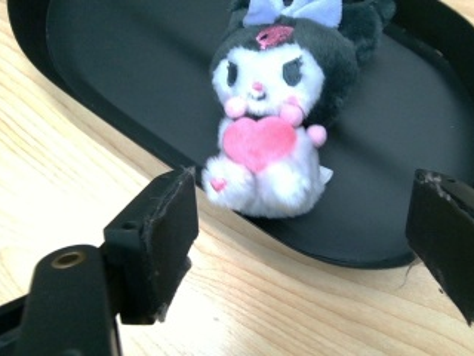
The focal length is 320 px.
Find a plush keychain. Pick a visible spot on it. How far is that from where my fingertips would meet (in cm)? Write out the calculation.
Where the fingertips would meet: pixel (301, 196), depth ~ 11.2 cm
Plush keychain: pixel (295, 48), depth ~ 14.3 cm
Ahead = object depth - fingertip depth = 14.3 - 11.2 = 3.1 cm
Right of the fingertips ~ 0.0 cm
Down from the fingertips ~ -6.4 cm
Straight-line distance = sqrt(ahead**2 + right**2 + down**2) = sqrt(3.1**2 + 0.0**2 + (-6.4)**2) = 7.1 cm
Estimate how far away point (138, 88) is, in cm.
19.8
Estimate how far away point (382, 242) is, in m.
0.176
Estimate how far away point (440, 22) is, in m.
0.182
